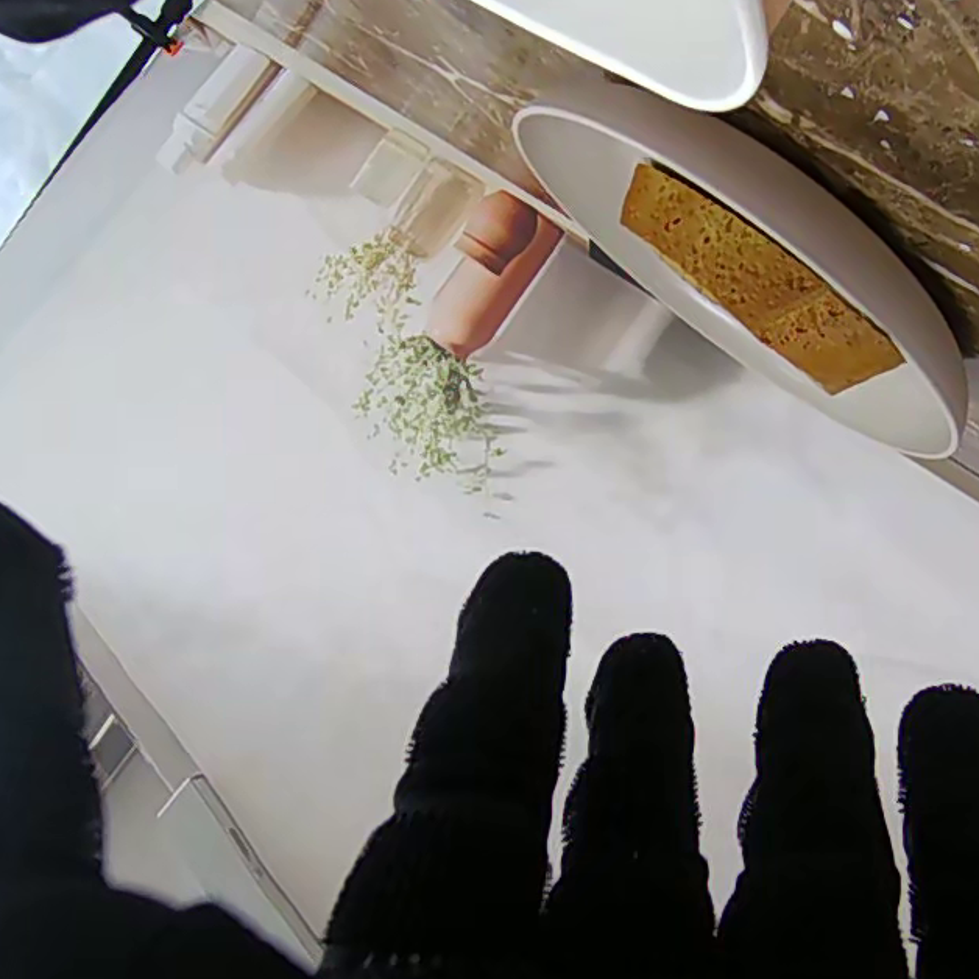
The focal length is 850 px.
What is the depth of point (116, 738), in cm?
87.0
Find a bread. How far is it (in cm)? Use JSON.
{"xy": [710, 245], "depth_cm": 33.8}
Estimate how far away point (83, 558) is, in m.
0.929
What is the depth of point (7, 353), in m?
1.036
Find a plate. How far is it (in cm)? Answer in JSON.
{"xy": [619, 128], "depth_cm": 29.2}
